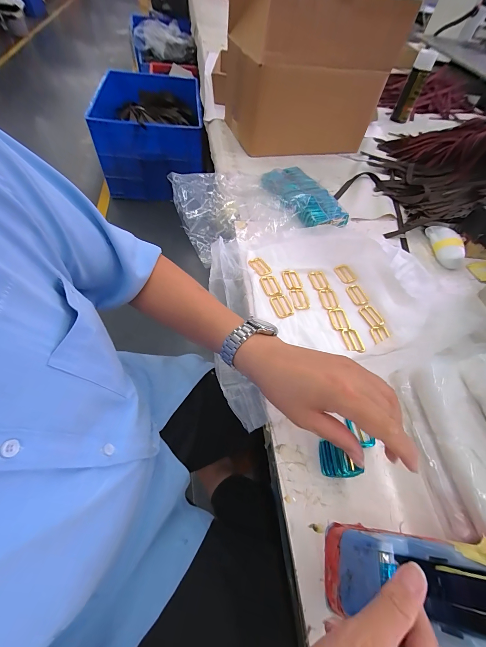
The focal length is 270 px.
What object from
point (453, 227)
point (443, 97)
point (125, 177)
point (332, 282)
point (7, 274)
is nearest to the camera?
point (7, 274)

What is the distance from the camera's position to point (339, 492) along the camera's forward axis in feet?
1.05

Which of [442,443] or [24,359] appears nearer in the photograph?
[24,359]

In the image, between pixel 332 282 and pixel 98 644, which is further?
pixel 332 282

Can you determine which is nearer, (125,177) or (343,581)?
(343,581)

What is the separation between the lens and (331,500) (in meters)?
0.31

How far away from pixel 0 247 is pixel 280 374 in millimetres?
239

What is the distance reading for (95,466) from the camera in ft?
0.78

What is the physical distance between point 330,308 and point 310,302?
0.04 m

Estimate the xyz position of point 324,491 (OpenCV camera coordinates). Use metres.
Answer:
(0.098, 0.201, 0.318)

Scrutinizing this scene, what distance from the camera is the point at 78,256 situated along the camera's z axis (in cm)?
27.1

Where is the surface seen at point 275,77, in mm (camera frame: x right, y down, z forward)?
(85, -631, 709)

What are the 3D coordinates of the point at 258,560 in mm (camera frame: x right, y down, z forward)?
(23, 332, 372)

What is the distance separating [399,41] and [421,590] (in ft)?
3.16

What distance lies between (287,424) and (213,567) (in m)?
0.22

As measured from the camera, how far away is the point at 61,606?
19.6 cm

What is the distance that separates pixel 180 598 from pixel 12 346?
0.37 meters

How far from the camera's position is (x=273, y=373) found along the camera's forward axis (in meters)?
0.28

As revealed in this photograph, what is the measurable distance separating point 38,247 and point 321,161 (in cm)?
80.9

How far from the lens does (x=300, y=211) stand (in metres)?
0.59

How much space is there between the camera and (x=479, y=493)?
0.28m

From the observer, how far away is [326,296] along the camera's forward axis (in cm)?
49.8

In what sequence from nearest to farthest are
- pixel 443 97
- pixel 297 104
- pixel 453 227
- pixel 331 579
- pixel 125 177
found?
pixel 331 579 → pixel 453 227 → pixel 297 104 → pixel 443 97 → pixel 125 177
